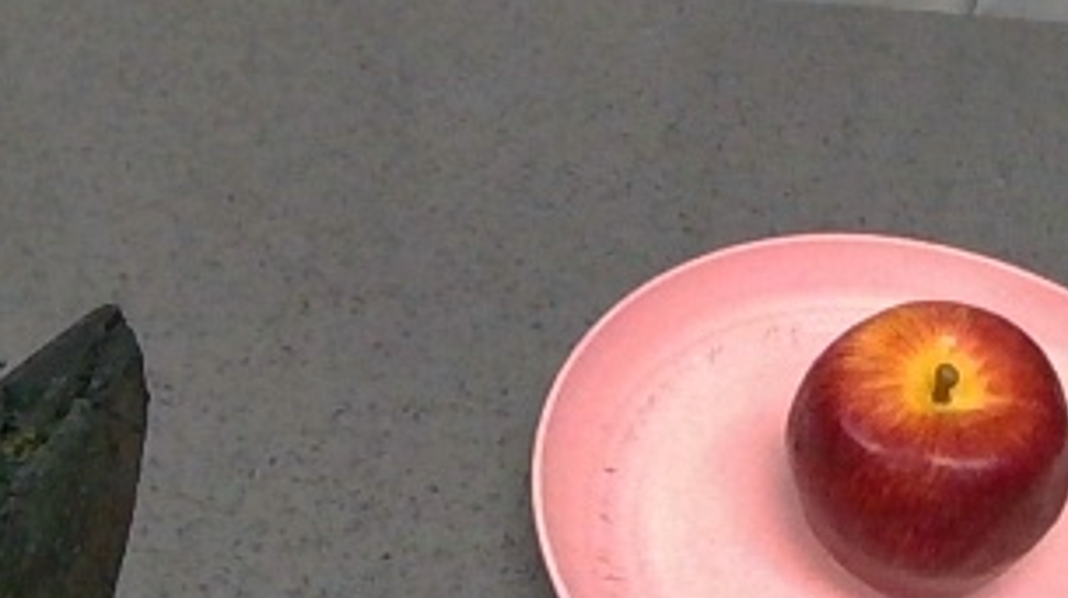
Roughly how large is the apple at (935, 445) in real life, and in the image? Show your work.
True span ≈ 8.0 cm
Edges: (803, 511), (1060, 383)
Apparent span = √((1060 - 803)² + (511 - 383)²) = 287 px
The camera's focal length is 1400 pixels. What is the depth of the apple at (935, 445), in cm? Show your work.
Distance = focal length · true span / apparent span = 1400 · 8.0 / 287 = 39.0 cm
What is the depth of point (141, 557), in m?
0.417
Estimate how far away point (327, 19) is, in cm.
68.3
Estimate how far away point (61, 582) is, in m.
0.085
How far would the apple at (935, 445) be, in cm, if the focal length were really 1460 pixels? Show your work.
Distance = focal length · true span / apparent span = 1460 · 8.0 / 287 = 40.7 cm
